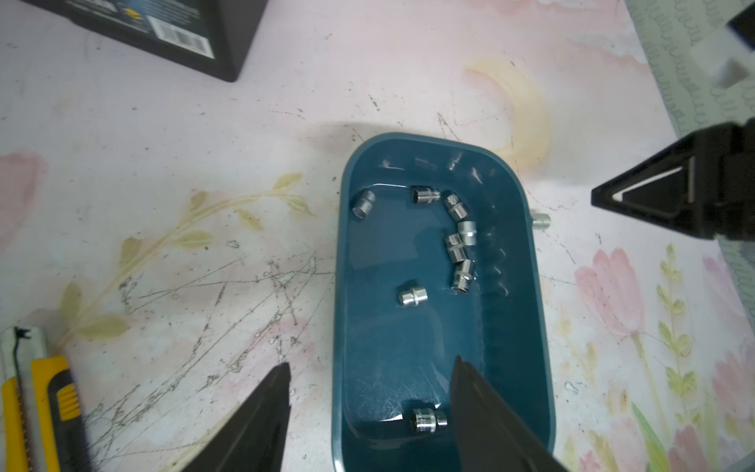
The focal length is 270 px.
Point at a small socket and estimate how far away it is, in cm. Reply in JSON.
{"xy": [363, 205], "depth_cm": 24.3}
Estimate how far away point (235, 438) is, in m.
0.064
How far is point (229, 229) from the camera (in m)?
0.224
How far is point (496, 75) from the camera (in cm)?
35.4
